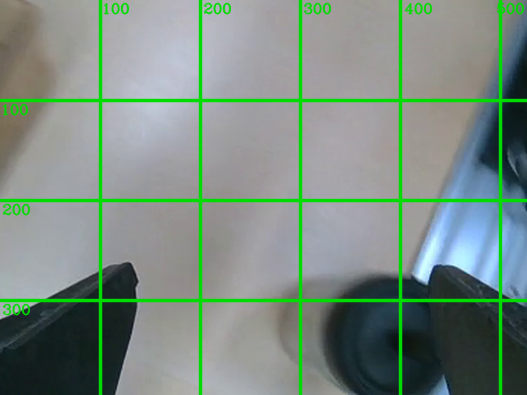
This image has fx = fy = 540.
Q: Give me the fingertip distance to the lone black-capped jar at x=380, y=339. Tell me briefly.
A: Straight-line range from the fingertips to the lone black-capped jar at x=380, y=339: 114 mm.
